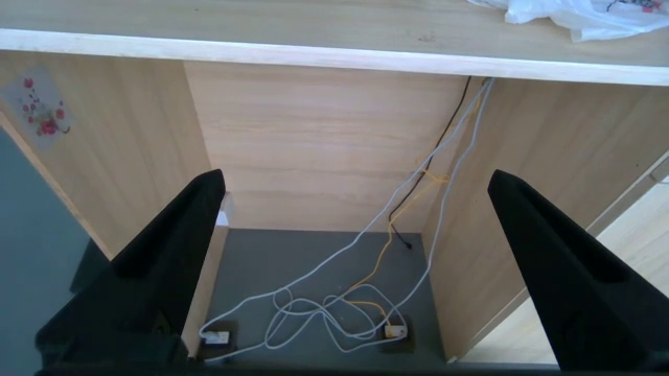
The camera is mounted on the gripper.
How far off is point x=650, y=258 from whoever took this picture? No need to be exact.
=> 59 centimetres
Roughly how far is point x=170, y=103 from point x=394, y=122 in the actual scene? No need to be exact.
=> 58 centimetres
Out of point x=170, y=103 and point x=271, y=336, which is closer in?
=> point x=170, y=103
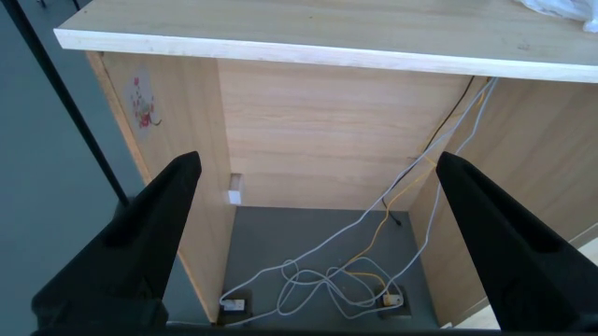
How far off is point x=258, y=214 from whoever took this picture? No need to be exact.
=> 132 centimetres
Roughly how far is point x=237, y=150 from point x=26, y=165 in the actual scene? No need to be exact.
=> 93 centimetres
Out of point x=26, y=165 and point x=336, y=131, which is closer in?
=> point x=336, y=131
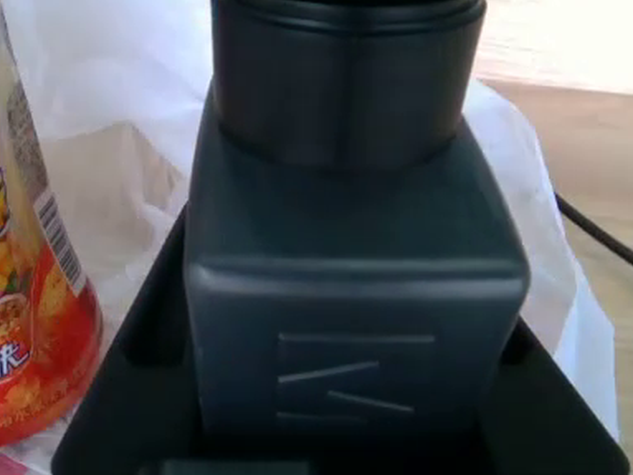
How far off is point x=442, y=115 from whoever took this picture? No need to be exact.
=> 7 centimetres
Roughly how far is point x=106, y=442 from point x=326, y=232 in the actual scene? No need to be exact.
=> 4 centimetres
